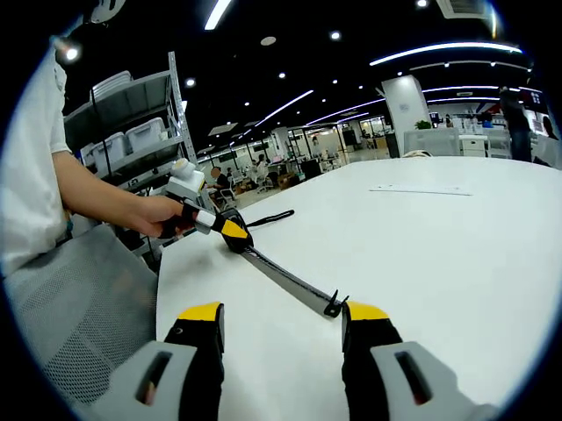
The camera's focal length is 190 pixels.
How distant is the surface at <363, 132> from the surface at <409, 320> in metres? ~6.21 m
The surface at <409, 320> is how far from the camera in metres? ~0.12 m
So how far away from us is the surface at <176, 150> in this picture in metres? ~1.23 m
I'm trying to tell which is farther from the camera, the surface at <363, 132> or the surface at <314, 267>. the surface at <363, 132>
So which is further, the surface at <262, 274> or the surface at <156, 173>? the surface at <156, 173>
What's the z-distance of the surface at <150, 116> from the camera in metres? ~1.21 m
